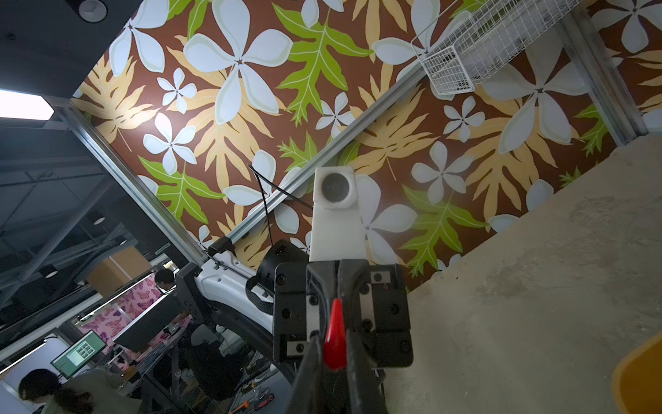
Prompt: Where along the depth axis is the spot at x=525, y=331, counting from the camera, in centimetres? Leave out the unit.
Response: 38.2

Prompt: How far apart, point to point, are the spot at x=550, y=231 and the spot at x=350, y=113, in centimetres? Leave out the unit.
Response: 48.5

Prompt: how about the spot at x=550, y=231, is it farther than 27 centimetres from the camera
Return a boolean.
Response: True

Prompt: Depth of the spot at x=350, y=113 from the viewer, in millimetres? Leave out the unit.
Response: 607

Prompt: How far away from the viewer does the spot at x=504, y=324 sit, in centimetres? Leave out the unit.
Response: 41.4

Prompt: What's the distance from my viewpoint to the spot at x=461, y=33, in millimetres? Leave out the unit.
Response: 526

